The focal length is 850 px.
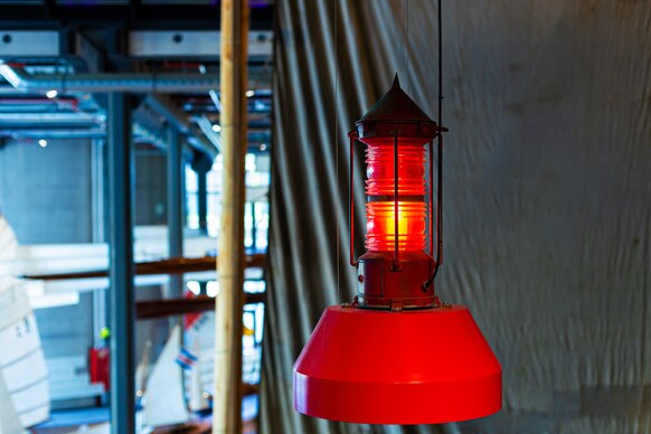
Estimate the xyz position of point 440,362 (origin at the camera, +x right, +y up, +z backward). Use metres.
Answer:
(0.14, -0.18, -1.04)

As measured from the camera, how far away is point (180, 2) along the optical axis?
5.21m

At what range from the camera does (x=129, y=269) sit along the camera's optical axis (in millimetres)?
6283

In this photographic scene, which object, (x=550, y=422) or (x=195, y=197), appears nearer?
(x=550, y=422)

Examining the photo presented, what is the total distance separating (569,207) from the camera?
2.42 m

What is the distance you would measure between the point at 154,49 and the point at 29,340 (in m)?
3.94

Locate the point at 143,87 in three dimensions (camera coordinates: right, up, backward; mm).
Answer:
(-1306, 928, -6132)

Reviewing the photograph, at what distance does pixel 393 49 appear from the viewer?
2491 millimetres

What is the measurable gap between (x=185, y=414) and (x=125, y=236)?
233 inches

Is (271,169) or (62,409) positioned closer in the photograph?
(271,169)

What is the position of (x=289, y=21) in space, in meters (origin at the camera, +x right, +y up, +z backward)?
(-0.11, 0.58, -2.53)

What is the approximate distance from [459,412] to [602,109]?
163 centimetres

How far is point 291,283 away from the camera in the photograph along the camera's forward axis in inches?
98.5

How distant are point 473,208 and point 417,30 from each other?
0.54 meters

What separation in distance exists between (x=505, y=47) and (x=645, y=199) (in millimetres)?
592

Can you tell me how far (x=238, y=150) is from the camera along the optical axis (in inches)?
87.5

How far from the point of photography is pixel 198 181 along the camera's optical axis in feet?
53.7

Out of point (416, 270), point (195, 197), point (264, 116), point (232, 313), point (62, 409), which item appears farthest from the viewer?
point (195, 197)

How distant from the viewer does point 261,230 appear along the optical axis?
46.2 ft

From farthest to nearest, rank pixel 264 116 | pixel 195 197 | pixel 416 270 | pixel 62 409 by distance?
pixel 195 197 > pixel 62 409 > pixel 264 116 > pixel 416 270

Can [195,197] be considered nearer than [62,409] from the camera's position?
No

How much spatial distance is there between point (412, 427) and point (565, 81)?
1077mm

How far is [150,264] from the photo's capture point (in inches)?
282
